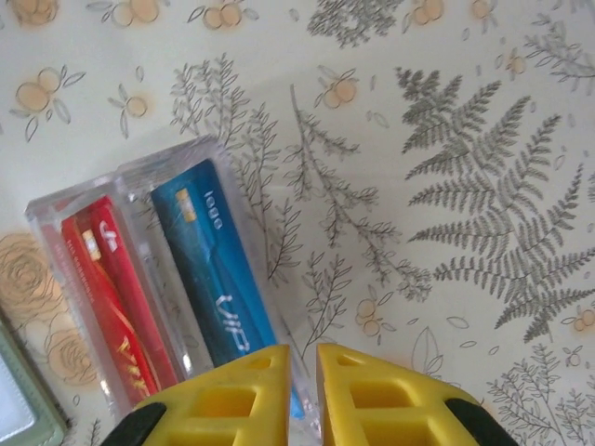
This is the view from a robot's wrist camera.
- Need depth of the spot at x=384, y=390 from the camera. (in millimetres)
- 71 mm
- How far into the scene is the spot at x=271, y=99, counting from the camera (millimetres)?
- 166 mm
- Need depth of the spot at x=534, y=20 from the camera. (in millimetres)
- 180 mm
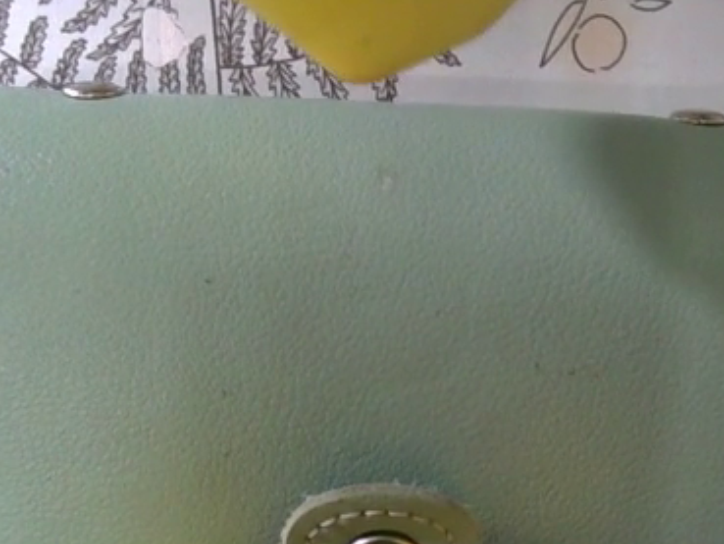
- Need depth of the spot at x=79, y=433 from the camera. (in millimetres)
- 86 mm
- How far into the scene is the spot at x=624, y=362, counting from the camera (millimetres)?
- 85 mm
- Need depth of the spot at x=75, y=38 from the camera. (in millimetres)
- 103 mm
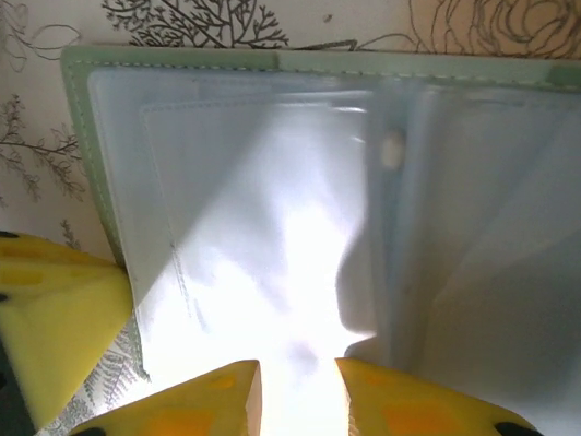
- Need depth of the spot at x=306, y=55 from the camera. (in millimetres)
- 79 mm
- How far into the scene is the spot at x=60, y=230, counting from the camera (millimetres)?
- 142 mm
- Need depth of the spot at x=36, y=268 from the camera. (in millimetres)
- 110 mm
